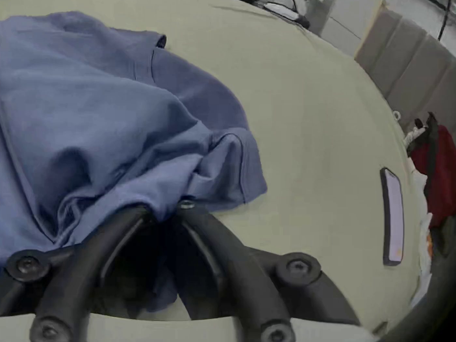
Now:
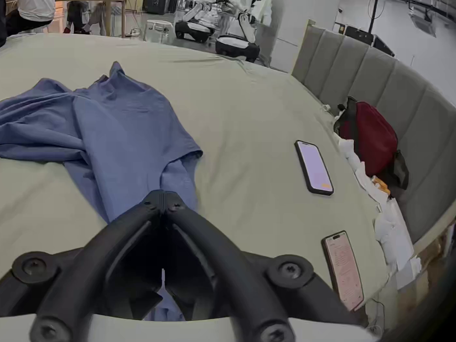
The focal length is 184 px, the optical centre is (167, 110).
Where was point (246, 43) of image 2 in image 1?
[296, 15]
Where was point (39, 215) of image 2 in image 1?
out of view
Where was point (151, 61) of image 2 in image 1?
[184, 1]
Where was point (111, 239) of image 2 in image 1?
on the gripper
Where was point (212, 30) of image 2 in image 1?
out of view
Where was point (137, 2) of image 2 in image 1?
out of view
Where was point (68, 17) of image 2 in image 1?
out of view
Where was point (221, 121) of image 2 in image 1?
[295, 113]
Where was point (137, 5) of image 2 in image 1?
out of view
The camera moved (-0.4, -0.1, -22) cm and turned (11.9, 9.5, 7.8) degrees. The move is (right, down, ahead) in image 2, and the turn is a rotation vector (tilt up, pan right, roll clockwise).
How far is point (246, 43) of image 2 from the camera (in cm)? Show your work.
Same point in image 1: (296, 15)
Lens distortion: too large to triangulate
Depth by eye ≈ 255.4 cm
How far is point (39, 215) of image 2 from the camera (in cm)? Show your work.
Same point in image 1: out of view, so can't triangulate
Depth by eye ≈ 18.2 cm
